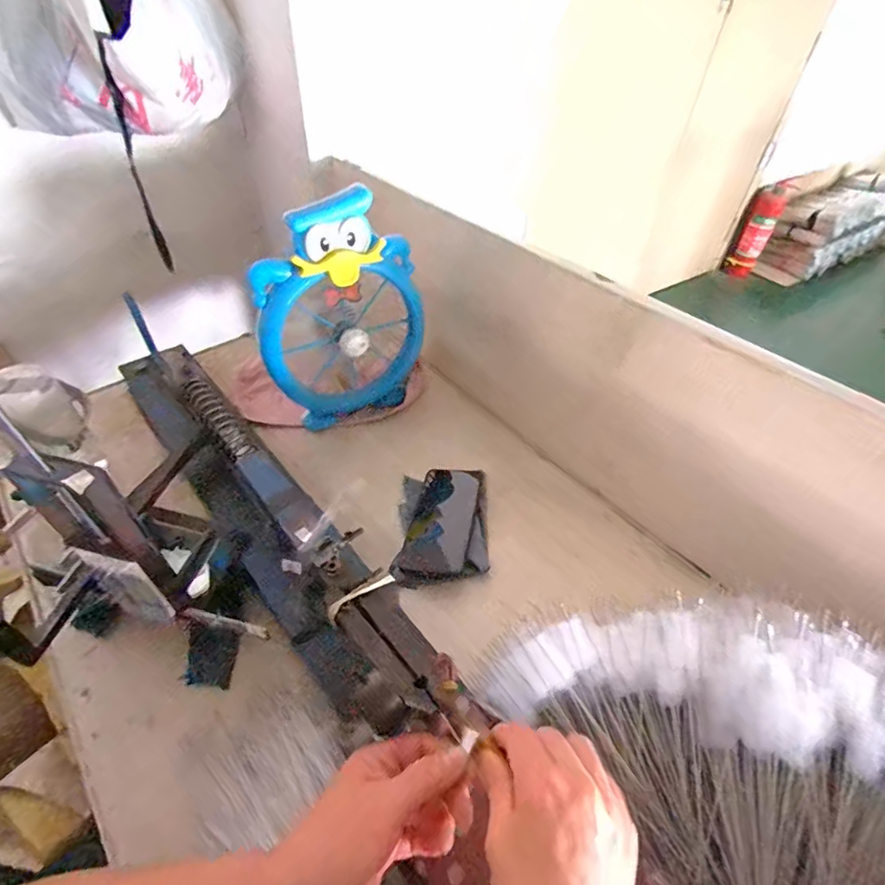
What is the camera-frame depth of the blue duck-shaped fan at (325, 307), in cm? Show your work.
Edges: (336, 192), (336, 425)
True span across the line of sight: about 31.4 cm
Span in the image = 425 - 192 = 233 px
Focal length: about 500 px
Depth = focal length * true span / span in the image = 500 * 31.4 / 233 = 67.4 cm
